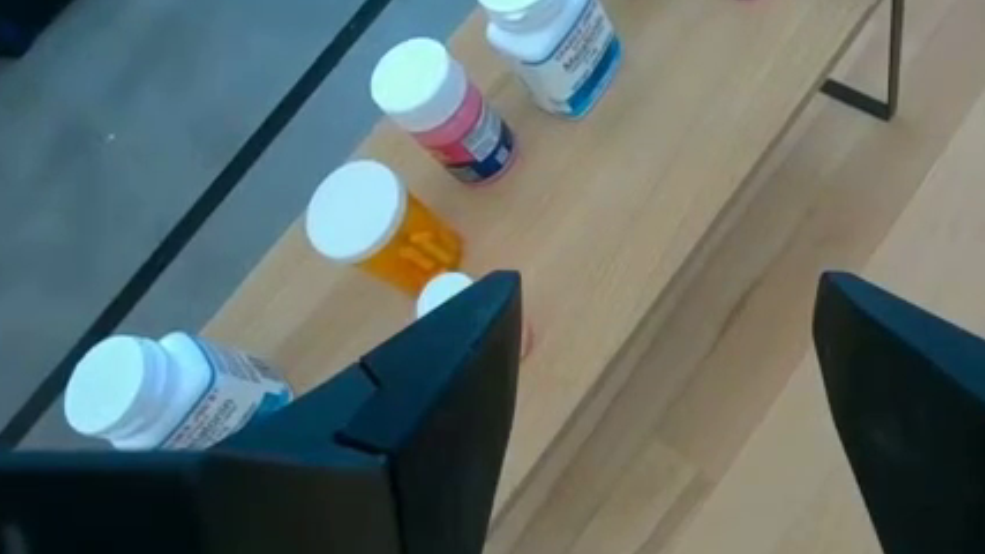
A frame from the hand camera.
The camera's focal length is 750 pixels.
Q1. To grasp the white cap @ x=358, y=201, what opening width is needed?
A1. 4.5 centimetres

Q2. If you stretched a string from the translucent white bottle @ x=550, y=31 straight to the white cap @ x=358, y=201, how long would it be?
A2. 11.1 centimetres

